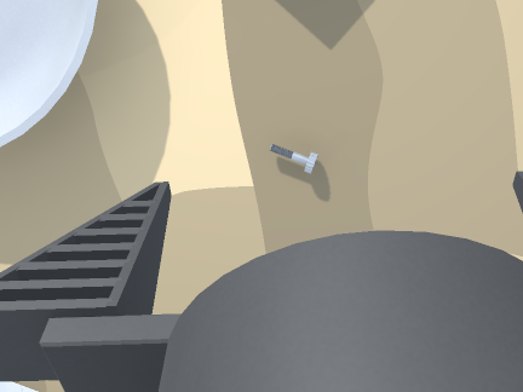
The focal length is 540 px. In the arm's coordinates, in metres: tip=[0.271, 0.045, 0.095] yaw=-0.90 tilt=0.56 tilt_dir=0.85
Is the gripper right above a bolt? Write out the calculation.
Bolt: at (297, 157)
Spot straight below the gripper: (345, 162)
Gap right in the image ≈ -0.017 m
Gap up in the image ≈ 0.003 m
Image right, in the arm's axes = (cos(yaw), sin(yaw)) = (cos(-0.90), sin(-0.90)) = (0.622, -0.783)
Image up, in the arm's axes = (-sin(yaw), cos(yaw)) = (0.783, 0.622)
Move = gap right × image right + gap up × image up = -0.017 × (0.622, -0.783) + 0.003 × (0.783, 0.622) = (-0.008, 0.015) m
Goal = tip + move = (0.271, 0.045) + (-0.008, 0.015) = (0.263, 0.060) m
Length of the move = √((-0.008)² + 0.015²) = 0.017 m
Lined up (within 0.02 m)? 0.017 < 0.02, so yes
